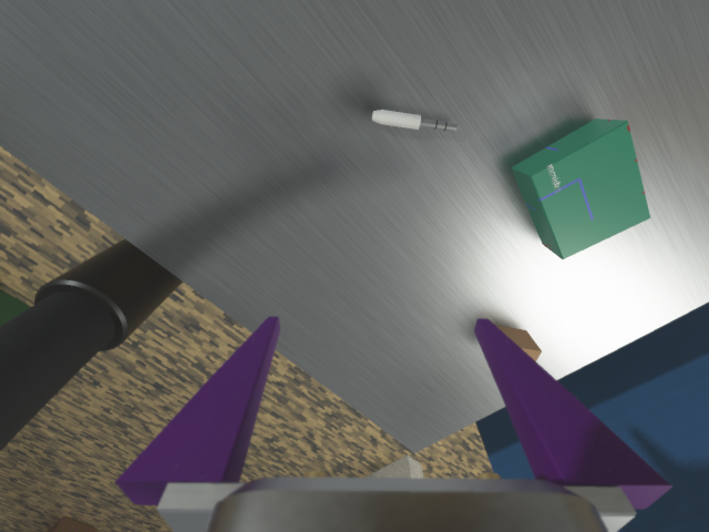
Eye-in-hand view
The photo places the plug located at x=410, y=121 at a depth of twenty-four centimetres.
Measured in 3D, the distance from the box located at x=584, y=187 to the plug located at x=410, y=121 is fourteen centimetres.
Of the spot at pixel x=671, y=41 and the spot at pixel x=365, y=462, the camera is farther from the spot at pixel x=365, y=462.
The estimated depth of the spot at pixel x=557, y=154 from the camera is twenty-three centimetres.
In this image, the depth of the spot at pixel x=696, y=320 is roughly fifty-seven centimetres.
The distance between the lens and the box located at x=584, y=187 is twenty-four centimetres.
